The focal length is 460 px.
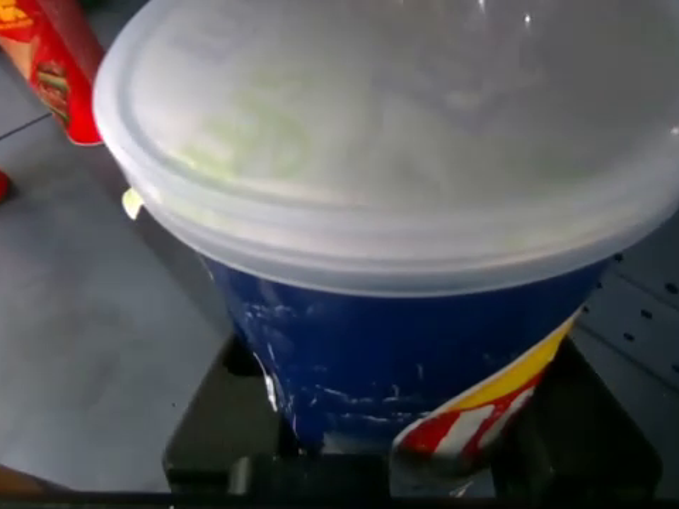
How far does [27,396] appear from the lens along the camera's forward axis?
10.93 inches

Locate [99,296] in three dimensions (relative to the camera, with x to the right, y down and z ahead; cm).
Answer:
(-16.3, 2.9, 31.7)

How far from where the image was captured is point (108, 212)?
36.1cm

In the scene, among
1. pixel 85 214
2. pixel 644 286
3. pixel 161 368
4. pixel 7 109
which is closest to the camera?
pixel 644 286

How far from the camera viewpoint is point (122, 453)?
24.8 cm

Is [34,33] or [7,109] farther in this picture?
[7,109]

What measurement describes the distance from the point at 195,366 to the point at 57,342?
0.10m

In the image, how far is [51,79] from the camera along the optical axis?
0.36 metres

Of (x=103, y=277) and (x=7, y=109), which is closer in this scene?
(x=103, y=277)

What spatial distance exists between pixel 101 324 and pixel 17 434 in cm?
7.4

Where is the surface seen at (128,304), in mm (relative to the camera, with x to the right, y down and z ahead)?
(-140, 34, 309)

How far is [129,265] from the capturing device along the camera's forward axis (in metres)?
0.33

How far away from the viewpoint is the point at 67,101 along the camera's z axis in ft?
1.22

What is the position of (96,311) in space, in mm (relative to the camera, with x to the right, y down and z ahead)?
(-161, 38, 309)

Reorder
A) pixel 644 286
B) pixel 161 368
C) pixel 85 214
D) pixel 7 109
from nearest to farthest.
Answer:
pixel 644 286 → pixel 161 368 → pixel 85 214 → pixel 7 109

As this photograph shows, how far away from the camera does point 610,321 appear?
247 mm

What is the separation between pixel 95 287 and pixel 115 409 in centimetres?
9.6

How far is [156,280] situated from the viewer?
317 mm

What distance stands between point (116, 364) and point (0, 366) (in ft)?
0.26

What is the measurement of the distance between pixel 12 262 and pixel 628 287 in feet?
1.33

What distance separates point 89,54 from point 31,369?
0.24m

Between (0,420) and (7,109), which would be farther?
(7,109)

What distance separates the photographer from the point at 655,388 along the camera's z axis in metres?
0.24
